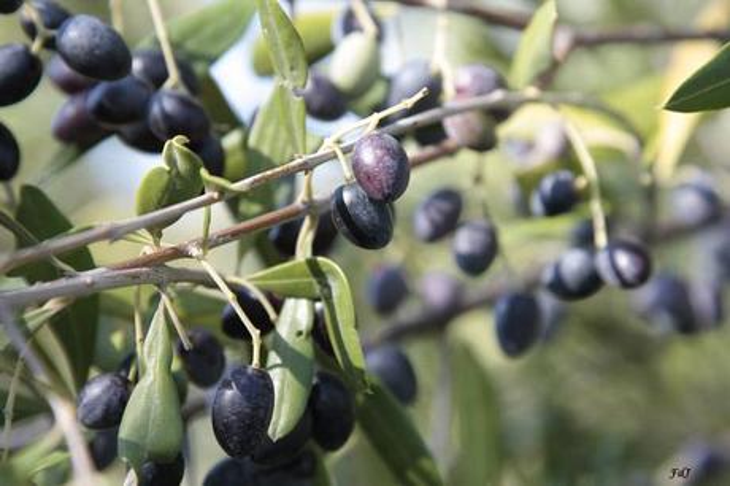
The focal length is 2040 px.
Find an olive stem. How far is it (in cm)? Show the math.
Position in the image: (591, 181)
Edges: (564, 116), (605, 245)
Apparent size = sqrt((605 - 564)^2 + (245 - 116)^2) = 135 px
True size: about 3.3 cm
Distance from the camera = focal length * true size / apparent size = 2040 * 3.3 / 135 = 49.9 cm
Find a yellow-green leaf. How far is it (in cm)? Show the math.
Position in the image: (291, 366)
Edges: (283, 435), (297, 299)
Apparent size = sqrt((297 - 283)^2 + (435 - 299)^2) = 137 px
True size: about 2.8 cm
Distance from the camera = focal length * true size / apparent size = 2040 * 2.8 / 137 = 41.7 cm
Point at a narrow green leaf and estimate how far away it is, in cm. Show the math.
Position in the image: (78, 259)
Edges: (30, 186), (84, 381)
Apparent size = sqrt((84 - 30)^2 + (381 - 186)^2) = 202 px
True size: about 4.4 cm
Distance from the camera = focal length * true size / apparent size = 2040 * 4.4 / 202 = 44.4 cm
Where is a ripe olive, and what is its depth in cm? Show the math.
Position in the image: (243, 410)
Edges: (234, 456), (251, 367)
Apparent size = sqrt((251 - 234)^2 + (456 - 367)^2) = 91 px
True size: about 1.7 cm
Distance from the camera = focal length * true size / apparent size = 2040 * 1.7 / 91 = 38.1 cm
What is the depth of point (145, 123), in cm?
44.7
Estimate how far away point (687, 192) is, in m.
0.637
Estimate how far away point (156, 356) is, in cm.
39.1
